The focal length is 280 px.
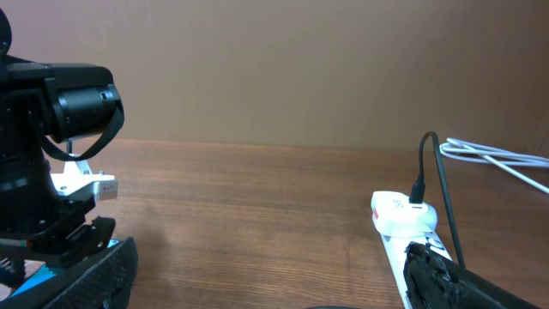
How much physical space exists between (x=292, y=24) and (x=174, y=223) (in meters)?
0.414

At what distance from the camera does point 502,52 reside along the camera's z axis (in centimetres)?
52.1

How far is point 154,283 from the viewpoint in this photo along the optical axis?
0.992 feet

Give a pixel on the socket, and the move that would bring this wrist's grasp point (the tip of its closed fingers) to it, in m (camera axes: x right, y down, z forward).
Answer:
(403, 218), offset (0.155, 0.041, 0.230)

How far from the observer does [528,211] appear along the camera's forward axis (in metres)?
0.426

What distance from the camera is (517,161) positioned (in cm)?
56.2

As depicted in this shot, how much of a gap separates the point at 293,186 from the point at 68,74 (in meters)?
0.351

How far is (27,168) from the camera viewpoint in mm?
219

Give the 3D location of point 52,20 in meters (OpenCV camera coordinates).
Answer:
(-0.451, -0.275, 0.568)

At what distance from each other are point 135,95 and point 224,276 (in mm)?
484

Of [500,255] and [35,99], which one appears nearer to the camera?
[35,99]

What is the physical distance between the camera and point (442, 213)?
0.419 m

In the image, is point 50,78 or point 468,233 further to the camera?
point 468,233

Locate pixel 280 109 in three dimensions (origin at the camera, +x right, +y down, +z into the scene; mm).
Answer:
(18, -96, 609)

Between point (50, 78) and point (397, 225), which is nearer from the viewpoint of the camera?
point (50, 78)

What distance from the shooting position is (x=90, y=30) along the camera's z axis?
1.872ft

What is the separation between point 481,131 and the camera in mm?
589

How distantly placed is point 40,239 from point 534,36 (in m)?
0.775
